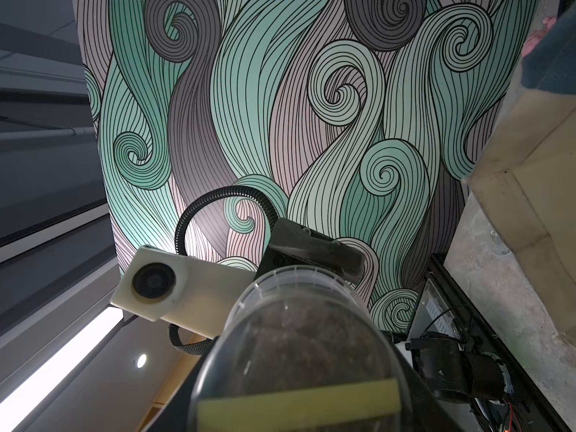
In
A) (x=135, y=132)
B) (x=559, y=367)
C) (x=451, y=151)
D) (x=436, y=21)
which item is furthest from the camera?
(x=135, y=132)

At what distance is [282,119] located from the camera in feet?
1.93

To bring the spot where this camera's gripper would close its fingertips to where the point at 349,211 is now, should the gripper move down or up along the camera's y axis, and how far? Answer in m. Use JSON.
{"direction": "up", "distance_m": 0.061}

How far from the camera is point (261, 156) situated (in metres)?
0.62

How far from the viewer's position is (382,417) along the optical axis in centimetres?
6.1

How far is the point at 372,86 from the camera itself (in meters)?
0.54

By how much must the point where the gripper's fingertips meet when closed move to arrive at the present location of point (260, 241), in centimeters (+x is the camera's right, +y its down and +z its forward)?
(-8.3, 1.7, 61.8)

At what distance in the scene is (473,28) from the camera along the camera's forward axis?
1.566 feet

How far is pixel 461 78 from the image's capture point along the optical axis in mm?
508

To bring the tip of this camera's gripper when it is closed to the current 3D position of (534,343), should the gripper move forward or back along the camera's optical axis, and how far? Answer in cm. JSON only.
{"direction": "forward", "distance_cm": 22.7}

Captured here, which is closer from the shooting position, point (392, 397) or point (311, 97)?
point (392, 397)

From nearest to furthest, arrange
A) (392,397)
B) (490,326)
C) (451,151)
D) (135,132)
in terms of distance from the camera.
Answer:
1. (392,397)
2. (490,326)
3. (451,151)
4. (135,132)

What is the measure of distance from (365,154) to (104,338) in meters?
0.75

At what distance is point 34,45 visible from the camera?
164.0 cm

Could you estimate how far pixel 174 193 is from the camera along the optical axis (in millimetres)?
682

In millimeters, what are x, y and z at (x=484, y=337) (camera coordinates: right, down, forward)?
(365, 210, 423)

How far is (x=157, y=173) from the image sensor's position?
66.9 cm

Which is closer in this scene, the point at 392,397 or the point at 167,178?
the point at 392,397

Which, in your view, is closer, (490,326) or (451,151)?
(490,326)

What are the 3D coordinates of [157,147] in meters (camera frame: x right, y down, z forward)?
(-0.329, -0.163, 0.646)

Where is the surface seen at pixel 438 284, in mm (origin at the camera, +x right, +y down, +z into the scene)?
(392, 167, 602)

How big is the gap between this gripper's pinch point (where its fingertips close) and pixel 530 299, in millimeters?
434

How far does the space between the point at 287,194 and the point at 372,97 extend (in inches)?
11.74

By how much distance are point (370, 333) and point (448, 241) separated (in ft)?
2.30

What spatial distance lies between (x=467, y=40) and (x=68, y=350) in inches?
41.46

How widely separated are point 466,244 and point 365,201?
0.24 m

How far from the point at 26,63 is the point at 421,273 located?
7.866ft
